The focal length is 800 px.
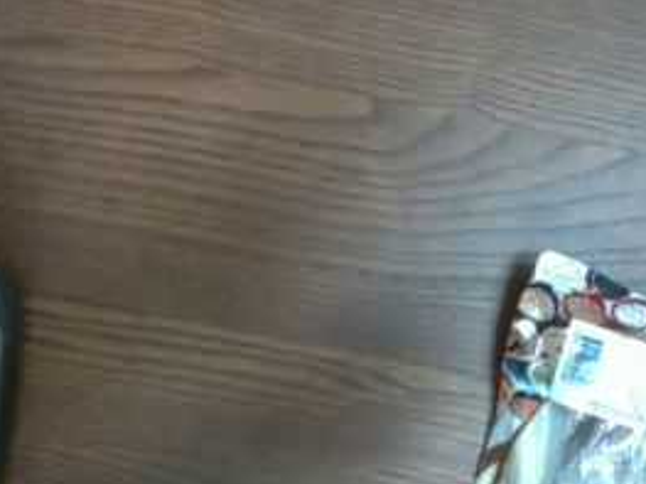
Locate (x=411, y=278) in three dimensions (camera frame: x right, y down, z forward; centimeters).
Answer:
(4.4, 1.8, 39.1)

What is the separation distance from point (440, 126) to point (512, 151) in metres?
0.037

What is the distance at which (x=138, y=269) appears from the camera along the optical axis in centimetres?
40.4

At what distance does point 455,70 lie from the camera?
394 mm

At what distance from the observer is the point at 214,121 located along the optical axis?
0.404 metres

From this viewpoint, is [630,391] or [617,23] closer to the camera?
[630,391]

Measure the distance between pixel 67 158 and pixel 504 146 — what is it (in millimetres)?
210

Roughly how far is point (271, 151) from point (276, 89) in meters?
0.030

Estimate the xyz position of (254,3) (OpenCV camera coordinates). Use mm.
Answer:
(-30, -113, 406)

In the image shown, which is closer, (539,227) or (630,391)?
(630,391)

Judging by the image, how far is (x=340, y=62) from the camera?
400 millimetres

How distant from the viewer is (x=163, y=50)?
409 millimetres

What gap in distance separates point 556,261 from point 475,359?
0.218ft

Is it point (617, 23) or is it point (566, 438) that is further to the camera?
point (617, 23)

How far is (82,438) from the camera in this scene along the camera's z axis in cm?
40.3

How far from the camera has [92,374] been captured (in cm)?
40.4

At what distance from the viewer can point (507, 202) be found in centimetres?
38.8

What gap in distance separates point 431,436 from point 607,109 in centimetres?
18.4

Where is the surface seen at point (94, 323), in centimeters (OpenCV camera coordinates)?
(-10.7, 4.0, 40.5)

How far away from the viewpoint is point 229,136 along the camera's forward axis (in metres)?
0.403
